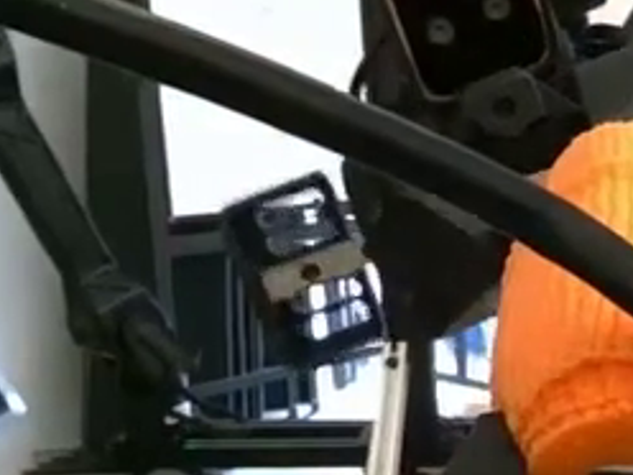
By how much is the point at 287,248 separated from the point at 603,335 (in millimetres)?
172

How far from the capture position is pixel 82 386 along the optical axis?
10.855ft

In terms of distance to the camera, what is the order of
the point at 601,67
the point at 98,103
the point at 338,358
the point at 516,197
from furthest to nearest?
the point at 98,103, the point at 338,358, the point at 601,67, the point at 516,197

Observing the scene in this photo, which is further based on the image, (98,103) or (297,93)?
(98,103)

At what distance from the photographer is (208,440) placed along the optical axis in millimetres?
752

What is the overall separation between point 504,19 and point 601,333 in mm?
176

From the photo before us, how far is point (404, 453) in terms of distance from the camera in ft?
2.136

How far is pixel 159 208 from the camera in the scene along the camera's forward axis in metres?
2.771

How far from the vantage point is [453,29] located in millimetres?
253

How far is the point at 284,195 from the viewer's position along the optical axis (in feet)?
0.862

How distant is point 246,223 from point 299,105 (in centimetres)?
17.4

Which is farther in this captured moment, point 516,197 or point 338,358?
point 338,358

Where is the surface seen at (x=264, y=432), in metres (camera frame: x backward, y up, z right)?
(-0.751, -0.176, -0.045)

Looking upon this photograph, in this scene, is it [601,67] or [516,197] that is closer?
[516,197]

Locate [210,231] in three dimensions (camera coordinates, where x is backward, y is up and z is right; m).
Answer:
(-2.829, 0.016, -0.331)

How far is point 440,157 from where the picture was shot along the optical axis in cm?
9.3

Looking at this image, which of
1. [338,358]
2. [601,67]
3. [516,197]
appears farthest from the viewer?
[338,358]

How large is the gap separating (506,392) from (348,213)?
0.156m

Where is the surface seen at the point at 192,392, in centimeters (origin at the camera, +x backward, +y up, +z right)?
(-78.2, -14.3, -11.0)

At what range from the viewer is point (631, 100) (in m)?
0.215

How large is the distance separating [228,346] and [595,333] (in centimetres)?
297.4

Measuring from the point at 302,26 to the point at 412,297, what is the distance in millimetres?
2853

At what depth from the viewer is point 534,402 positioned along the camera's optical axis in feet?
0.305
